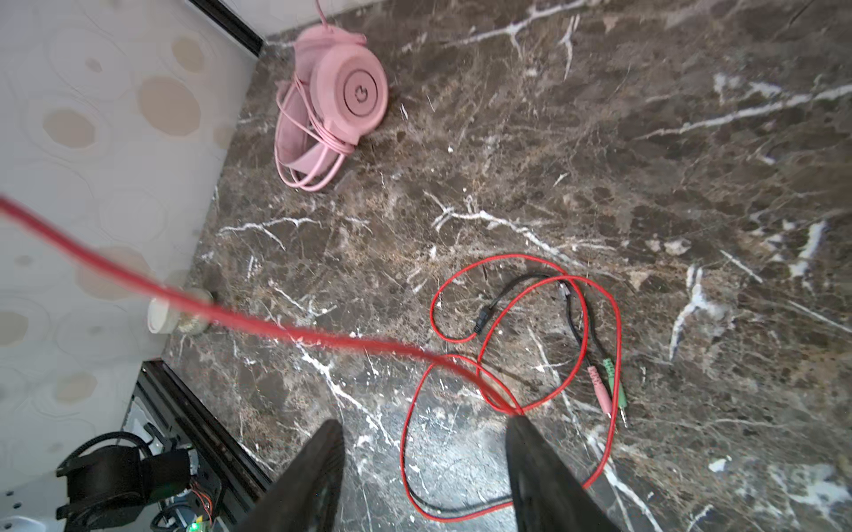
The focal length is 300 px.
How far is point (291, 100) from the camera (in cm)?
47.7
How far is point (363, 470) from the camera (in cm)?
34.4
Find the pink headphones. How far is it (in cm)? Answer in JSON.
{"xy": [335, 111], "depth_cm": 37.9}
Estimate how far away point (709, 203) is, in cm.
23.6
